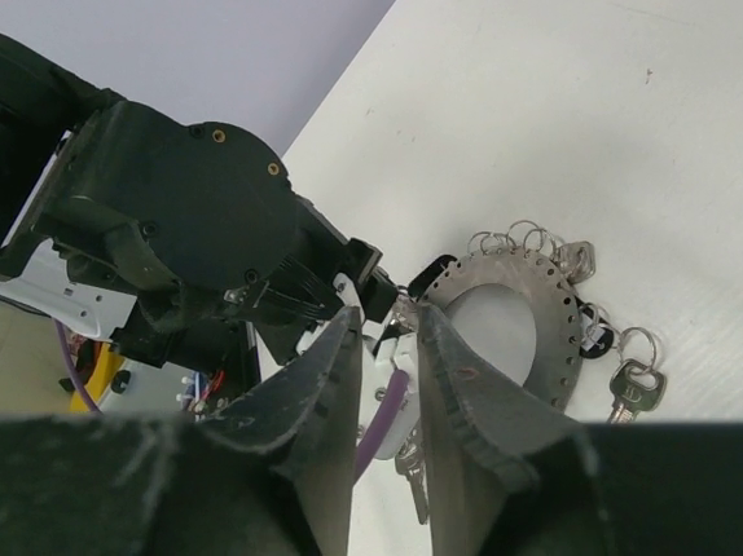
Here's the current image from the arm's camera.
**Would the hand remain short of the small key at column 638, row 397 following a 4 cm forward move along its axis? (yes/no)**
No.

**Left or right of the gripper: the small key at column 638, row 397? Reply in plain English.**
The small key at column 638, row 397 is positioned to the gripper's right.

